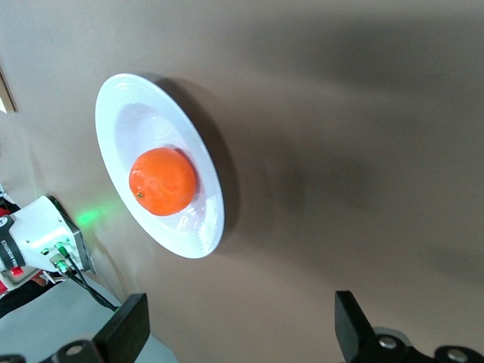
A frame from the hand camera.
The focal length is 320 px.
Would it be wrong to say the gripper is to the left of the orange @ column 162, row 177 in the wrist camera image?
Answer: yes
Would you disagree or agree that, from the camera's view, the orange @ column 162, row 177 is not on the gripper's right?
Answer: agree
